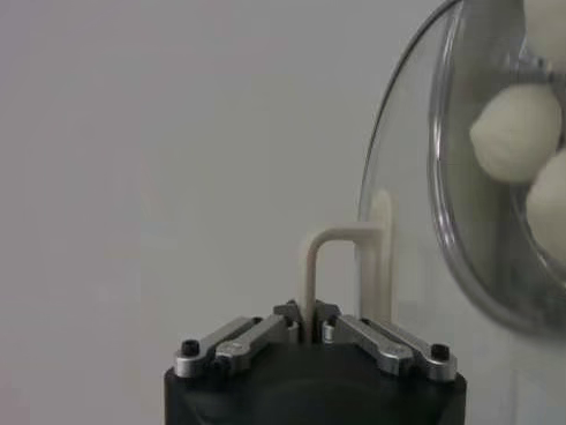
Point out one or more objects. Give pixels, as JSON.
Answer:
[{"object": "glass", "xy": [461, 247]}]

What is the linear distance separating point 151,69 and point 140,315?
0.364 m

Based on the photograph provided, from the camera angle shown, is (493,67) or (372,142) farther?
(372,142)

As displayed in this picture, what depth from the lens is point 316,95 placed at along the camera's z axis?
54.7cm

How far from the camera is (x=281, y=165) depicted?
1.810 ft

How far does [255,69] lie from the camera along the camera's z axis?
0.552m

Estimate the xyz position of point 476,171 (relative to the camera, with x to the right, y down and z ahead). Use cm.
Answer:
(16.2, -3.4, 31.2)

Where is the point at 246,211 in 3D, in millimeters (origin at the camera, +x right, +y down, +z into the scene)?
(-53, -1, 555)

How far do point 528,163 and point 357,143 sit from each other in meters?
0.290

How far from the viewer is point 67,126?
1.895 feet

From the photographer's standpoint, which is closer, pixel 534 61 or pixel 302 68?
pixel 534 61

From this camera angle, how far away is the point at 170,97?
56.3 centimetres

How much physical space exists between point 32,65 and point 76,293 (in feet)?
1.160

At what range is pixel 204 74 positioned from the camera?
0.557 metres

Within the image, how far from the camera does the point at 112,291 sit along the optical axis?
0.570 m

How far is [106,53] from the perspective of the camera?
1.865 ft

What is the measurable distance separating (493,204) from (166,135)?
1.459 feet
